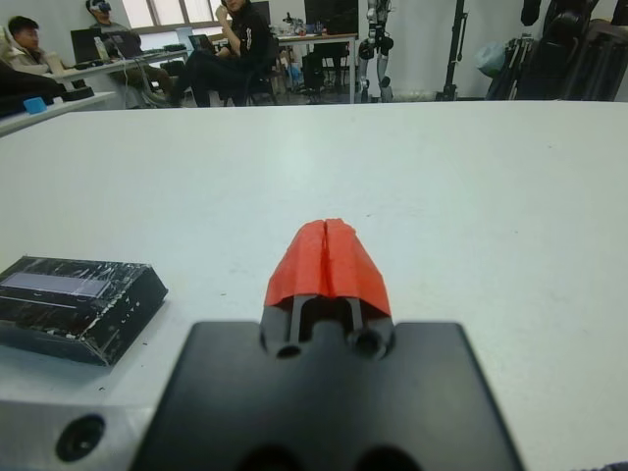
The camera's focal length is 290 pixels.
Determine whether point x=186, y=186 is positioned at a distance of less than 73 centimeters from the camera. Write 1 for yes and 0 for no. 1
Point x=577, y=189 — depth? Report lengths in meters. About 0.276 meters.
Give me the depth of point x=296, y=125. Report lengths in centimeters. About 54.8 centimeters.
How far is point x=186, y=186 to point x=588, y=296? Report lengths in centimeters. About 37.8 centimeters.
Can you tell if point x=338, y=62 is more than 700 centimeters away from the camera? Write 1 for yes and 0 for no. 0
